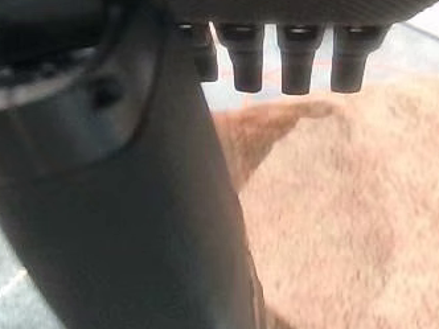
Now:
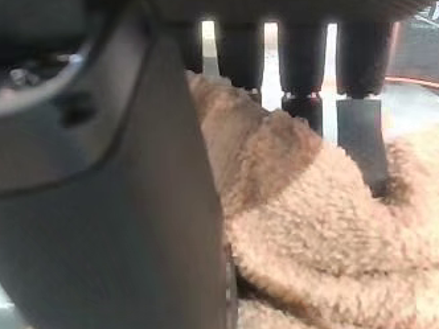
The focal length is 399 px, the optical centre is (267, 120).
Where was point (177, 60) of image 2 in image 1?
on the gripper
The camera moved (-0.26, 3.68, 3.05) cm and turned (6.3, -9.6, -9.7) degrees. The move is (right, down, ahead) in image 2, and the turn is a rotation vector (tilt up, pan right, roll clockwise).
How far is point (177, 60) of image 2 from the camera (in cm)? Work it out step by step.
In image 1: it moves with the camera, so can't triangulate
Depth by eye ≈ 5.9 cm
